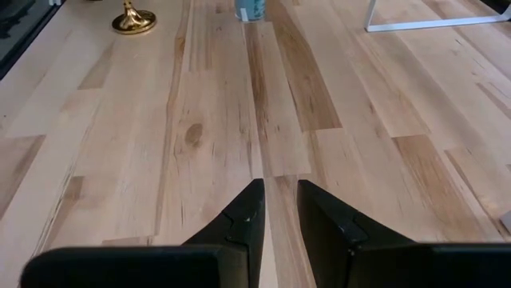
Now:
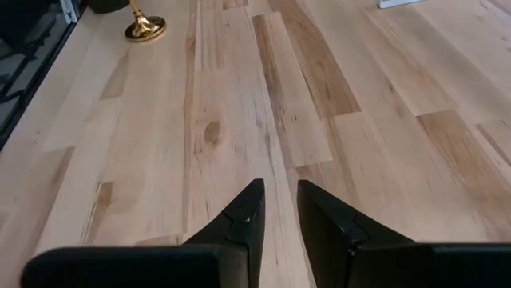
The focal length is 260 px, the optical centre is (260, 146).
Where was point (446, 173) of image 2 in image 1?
[416, 194]
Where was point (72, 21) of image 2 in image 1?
[55, 3]
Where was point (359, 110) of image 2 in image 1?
[340, 126]
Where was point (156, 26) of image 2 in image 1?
[146, 21]
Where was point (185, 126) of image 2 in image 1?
[167, 126]
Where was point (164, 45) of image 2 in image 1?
[152, 40]
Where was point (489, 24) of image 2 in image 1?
[462, 59]
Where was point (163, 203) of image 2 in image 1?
[136, 203]
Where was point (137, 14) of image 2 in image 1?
[127, 6]
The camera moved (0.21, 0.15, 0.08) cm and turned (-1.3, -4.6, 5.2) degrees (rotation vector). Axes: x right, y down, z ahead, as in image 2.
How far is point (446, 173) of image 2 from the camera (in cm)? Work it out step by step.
In image 1: (416, 194)
Lens distortion: small
Without the rotation = (416, 194) rotated by (1.3, 4.6, -5.2) degrees = (449, 174)
Shift in x = 449 - 446 = 3 px, too small to triangulate
Estimated depth ~ 21.2 cm
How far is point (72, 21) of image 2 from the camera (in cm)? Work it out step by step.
In image 1: (55, 3)
Lens distortion: small
Without the rotation = (55, 3) rotated by (1.3, 4.6, -5.2) degrees = (73, 21)
Shift in x = 73 - 72 = 1 px, too small to triangulate
Estimated depth ~ 48.6 cm
